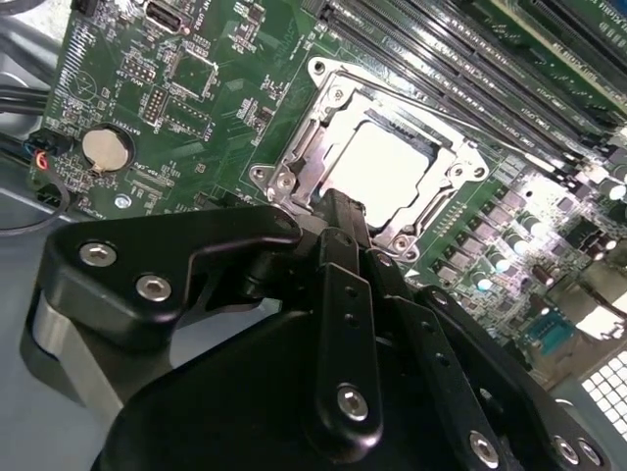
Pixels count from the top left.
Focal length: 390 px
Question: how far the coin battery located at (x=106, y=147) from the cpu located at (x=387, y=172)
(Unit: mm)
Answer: About 131 mm

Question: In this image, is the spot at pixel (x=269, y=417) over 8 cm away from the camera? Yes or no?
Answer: No

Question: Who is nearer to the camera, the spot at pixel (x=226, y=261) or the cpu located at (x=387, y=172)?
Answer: The spot at pixel (x=226, y=261)

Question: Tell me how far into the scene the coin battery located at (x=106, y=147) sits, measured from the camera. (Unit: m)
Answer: About 0.176 m

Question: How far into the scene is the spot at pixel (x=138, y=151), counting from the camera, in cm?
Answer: About 18.3 cm

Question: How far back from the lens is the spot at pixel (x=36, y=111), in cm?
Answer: About 18.2 cm

